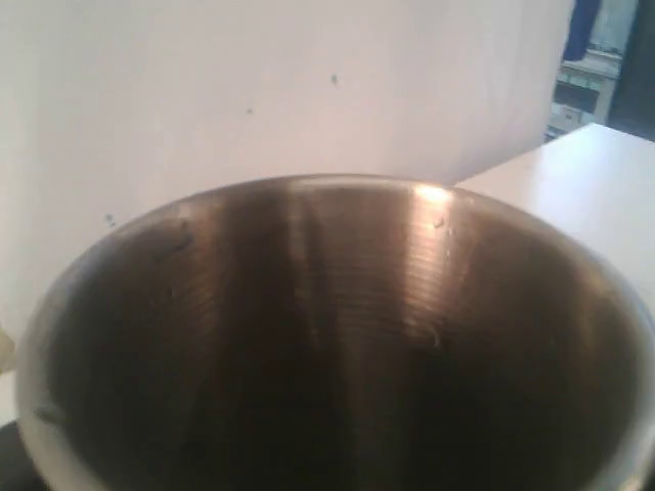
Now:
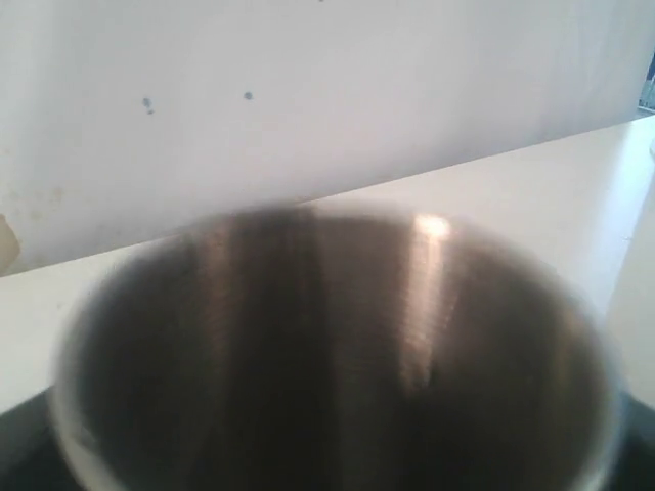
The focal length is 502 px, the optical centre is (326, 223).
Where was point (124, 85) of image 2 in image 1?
[88, 210]
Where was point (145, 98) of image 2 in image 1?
[108, 215]
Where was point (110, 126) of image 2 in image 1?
[79, 242]
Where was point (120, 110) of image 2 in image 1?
[87, 229]
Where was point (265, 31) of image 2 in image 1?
[206, 143]
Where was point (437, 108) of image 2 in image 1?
[366, 168]
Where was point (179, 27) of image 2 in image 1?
[131, 156]
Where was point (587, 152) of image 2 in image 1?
[500, 188]
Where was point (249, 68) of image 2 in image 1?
[195, 173]
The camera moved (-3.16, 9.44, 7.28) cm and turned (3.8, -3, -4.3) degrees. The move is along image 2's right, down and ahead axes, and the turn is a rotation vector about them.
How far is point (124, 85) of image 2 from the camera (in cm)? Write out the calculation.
Same point in image 1: (88, 210)
Lens distortion: small
With the camera's turn undone = (88, 210) rotated by (-3.8, 3, 4.3) degrees = (120, 227)
Shift in y = 227 − 85 = 142 px
Pixels from centre = 227 − 223 = 4 px
Depth = (focal length × move down − pixels from centre × move ahead) ÷ shift = (502 × 9.44 − 4 × 7.28) ÷ 142 = (4738.88 − 29.12) ÷ 142 = 4709.76 ÷ 142 = 33.2 cm
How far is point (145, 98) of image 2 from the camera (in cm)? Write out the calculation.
Same point in image 1: (108, 215)
Lens distortion: small
With the camera's turn undone = (108, 215) rotated by (-3.8, 3, 4.3) degrees = (138, 233)
Shift in y = 233 − 98 = 135 px
Pixels from centre = 233 − 223 = 10 px
Depth = (focal length × move down − pixels from centre × move ahead) ÷ shift = (502 × 9.44 − 10 × 7.28) ÷ 135 = (4738.88 − 72.8) ÷ 135 = 4666.08 ÷ 135 = 34.6 cm
